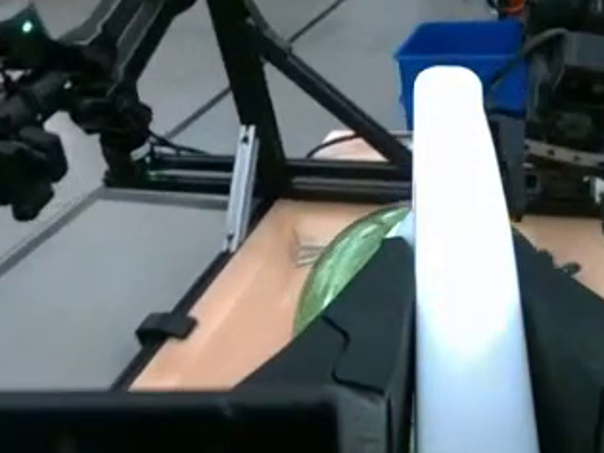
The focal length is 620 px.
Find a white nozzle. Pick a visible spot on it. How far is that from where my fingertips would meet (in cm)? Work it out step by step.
Where the fingertips would meet: pixel (447, 262), depth ≈ 10.9 cm
White nozzle: pixel (464, 269), depth ≈ 8.6 cm
Ahead = object depth − fingertip depth = 8.6 − 10.9 = -2.3 cm
Right of the fingertips ≈ 0.0 cm
Down from the fingertips ≈ -0.3 cm
Straight-line distance = √(ahead² + right² + down²) = √((-2.3)² + 0.0² + (-0.3)²) = 2.3 cm
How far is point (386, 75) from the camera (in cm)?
319.6
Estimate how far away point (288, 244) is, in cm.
71.7
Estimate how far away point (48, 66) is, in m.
0.719
